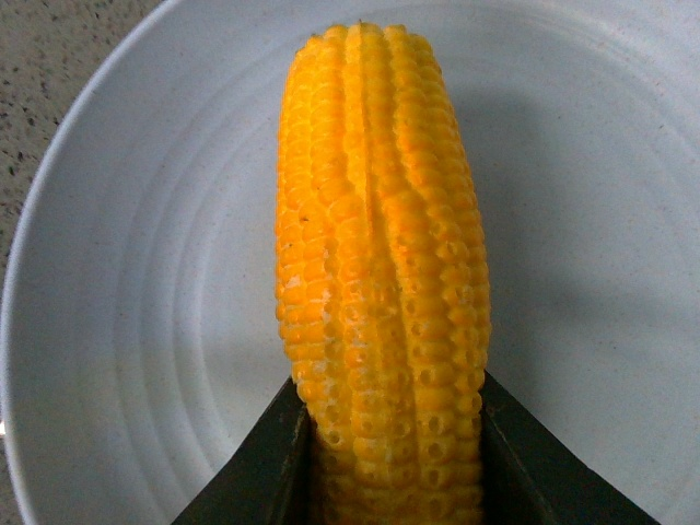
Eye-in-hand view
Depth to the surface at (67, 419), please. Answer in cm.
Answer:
Estimated at 10.2 centimetres.
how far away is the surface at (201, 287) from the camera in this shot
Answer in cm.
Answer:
It's 11.9 centimetres away.
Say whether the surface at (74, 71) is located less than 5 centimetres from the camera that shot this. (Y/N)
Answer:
N
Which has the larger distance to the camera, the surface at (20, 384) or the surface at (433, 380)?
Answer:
The surface at (20, 384) is farther.
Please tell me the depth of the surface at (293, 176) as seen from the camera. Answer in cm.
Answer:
Roughly 8.3 centimetres.
